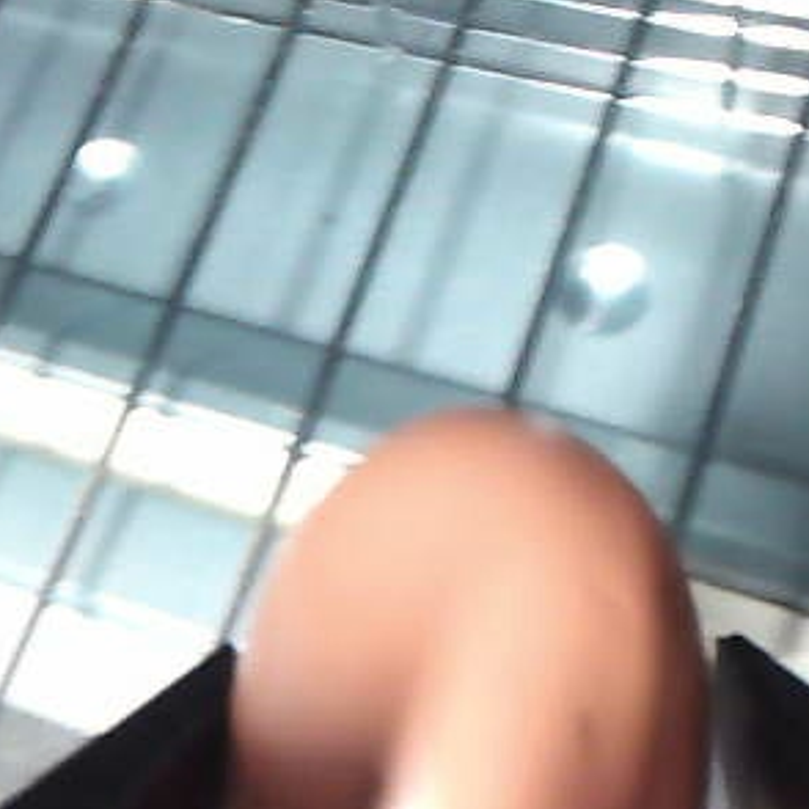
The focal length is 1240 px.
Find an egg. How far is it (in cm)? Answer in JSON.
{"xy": [471, 689], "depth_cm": 9.9}
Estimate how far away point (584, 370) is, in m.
0.218
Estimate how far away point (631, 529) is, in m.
0.112
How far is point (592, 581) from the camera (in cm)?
10.5
